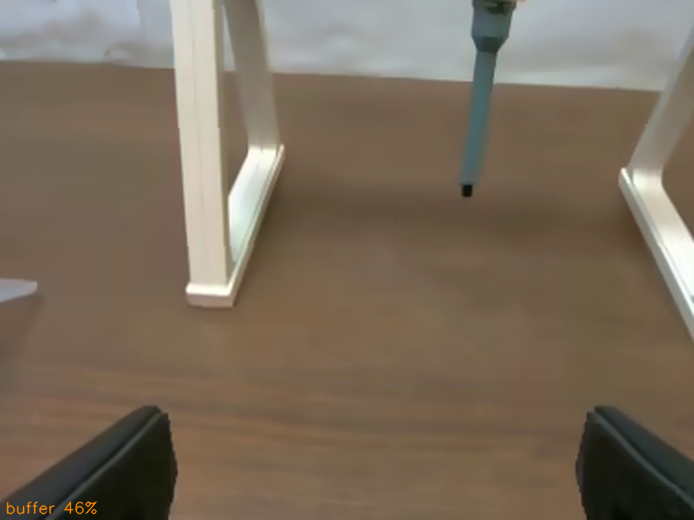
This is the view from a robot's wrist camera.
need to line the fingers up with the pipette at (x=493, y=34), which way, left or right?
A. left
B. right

B. right

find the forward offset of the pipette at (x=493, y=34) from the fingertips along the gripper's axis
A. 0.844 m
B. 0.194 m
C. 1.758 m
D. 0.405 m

B. 0.194 m

